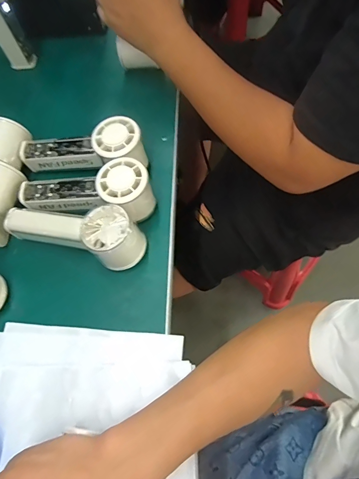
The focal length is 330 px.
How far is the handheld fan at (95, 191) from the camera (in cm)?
39.1
